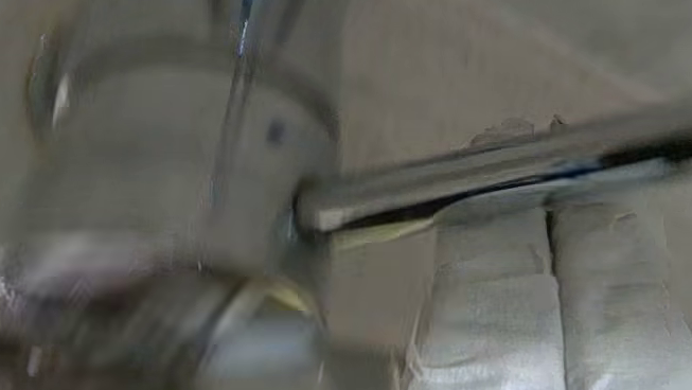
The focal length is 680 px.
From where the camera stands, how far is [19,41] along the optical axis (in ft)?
0.59

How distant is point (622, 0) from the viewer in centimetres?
23.4

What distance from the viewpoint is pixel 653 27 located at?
0.796 feet

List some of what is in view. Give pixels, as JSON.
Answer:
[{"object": "thin side lever", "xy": [563, 158]}]

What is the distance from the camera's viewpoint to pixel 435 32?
253 mm

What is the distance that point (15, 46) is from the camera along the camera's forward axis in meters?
0.18

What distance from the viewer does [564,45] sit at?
0.25 meters

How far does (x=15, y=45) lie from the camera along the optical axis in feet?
0.59
